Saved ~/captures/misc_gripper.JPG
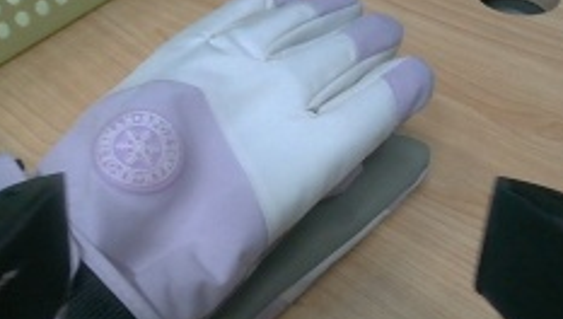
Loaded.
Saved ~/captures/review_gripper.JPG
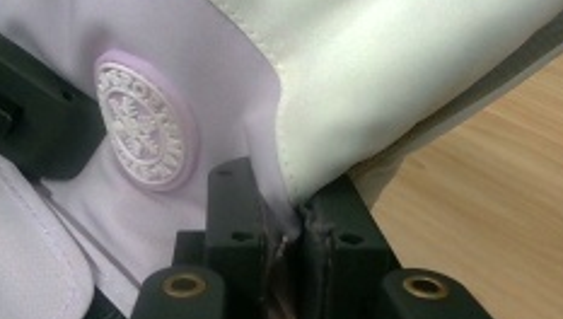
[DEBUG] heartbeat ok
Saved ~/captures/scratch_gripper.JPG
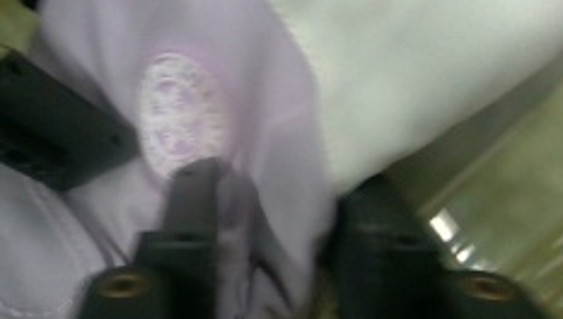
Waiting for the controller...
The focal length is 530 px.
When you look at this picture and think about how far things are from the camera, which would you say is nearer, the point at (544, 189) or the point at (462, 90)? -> point at (462, 90)
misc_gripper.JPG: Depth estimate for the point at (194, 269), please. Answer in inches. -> 6.1
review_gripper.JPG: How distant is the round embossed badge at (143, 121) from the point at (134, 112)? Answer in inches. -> 0.1
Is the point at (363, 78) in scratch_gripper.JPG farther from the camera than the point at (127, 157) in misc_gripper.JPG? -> Nope.
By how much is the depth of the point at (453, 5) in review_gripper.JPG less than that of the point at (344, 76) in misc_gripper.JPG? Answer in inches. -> 4.6
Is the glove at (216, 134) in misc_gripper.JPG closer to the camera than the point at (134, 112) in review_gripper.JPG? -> Nope.
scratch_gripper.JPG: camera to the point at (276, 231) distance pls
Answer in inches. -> 3.4
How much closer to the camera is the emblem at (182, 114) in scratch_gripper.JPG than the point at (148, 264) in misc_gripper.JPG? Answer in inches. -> 2.4
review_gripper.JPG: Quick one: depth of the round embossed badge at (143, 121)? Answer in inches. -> 4.2
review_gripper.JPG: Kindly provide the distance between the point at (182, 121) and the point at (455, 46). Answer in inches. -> 2.0
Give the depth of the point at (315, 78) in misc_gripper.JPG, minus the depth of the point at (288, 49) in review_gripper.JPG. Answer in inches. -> 4.1
